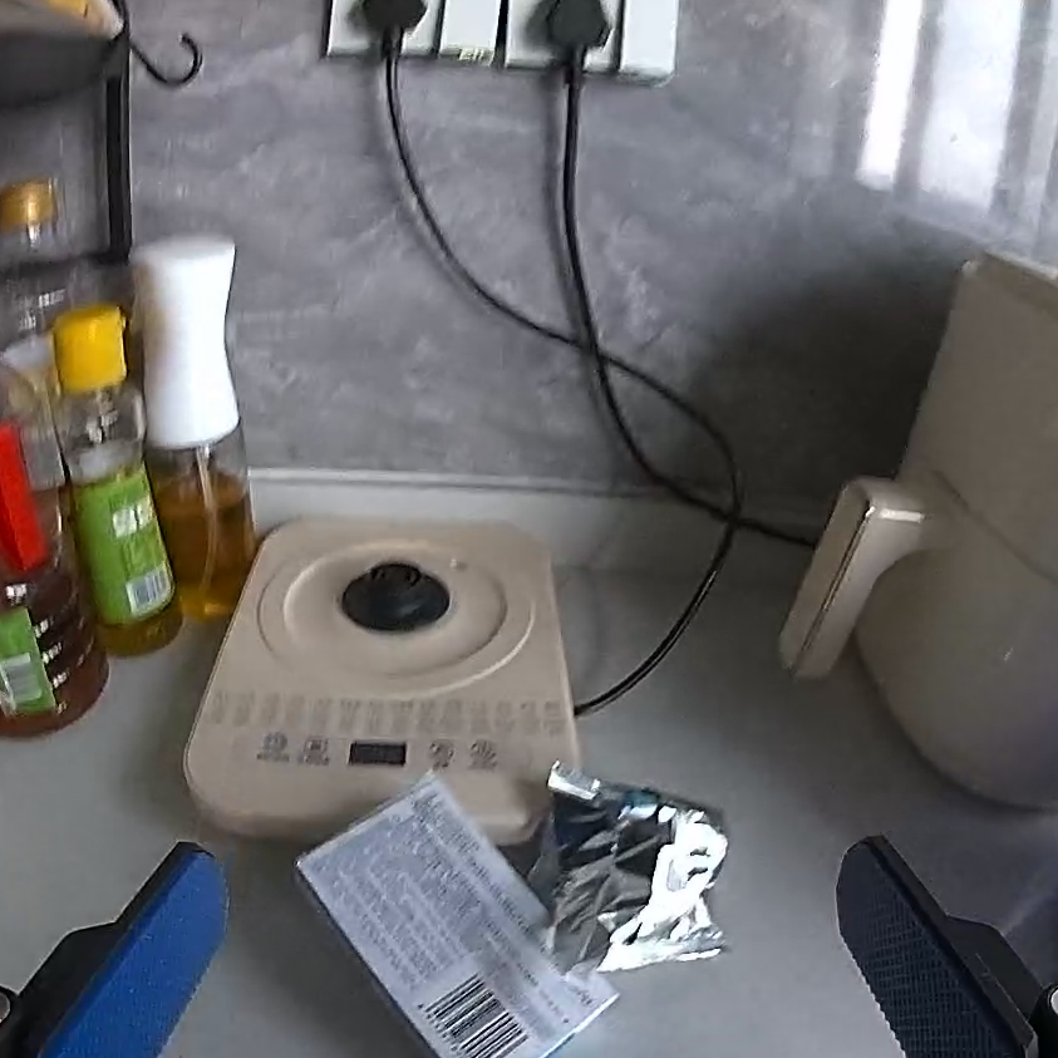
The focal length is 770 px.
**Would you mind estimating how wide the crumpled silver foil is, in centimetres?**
The real-world width of the crumpled silver foil is close to 7 centimetres.

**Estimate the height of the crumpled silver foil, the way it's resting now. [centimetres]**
The crumpled silver foil stands 5 centimetres high.

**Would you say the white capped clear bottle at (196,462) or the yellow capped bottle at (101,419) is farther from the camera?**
Between the white capped clear bottle at (196,462) and the yellow capped bottle at (101,419), the greater distance from the camera belongs to the white capped clear bottle.

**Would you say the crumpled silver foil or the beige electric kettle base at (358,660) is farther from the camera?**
Looking at the crumpled silver foil and the beige electric kettle base at (358,660), the one further back is the beige electric kettle base.

